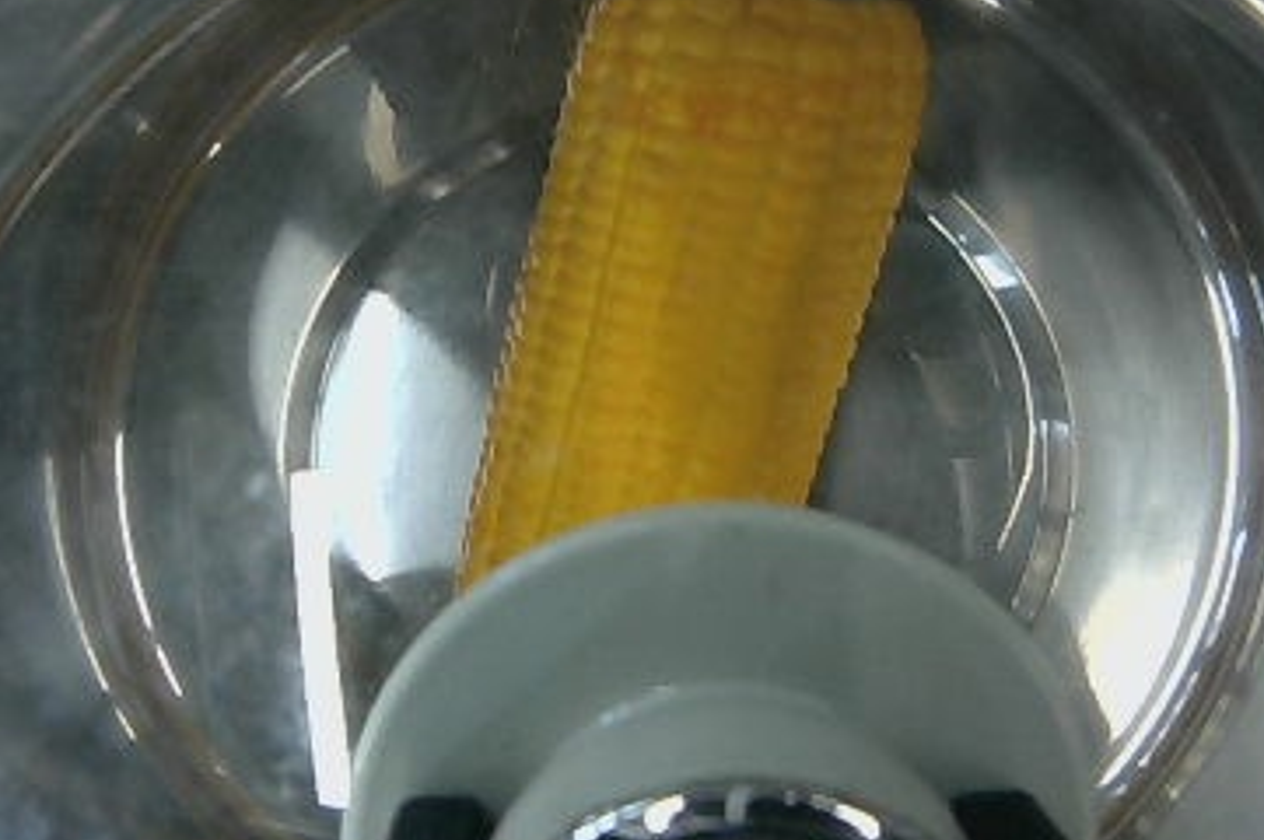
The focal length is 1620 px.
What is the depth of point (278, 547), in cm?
26.5
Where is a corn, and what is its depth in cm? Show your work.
Position in the image: (737, 138)
Edge pixels: (528, 244), (858, 326)
Size in the image = √((858 - 528)² + (326 - 244)²) = 340 px
Actual size ≈ 4.8 cm
Distance from the camera = focal length · actual size / size in the image = 1620 · 4.8 / 340 = 22.9 cm
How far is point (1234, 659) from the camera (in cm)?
26.7
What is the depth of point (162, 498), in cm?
25.4
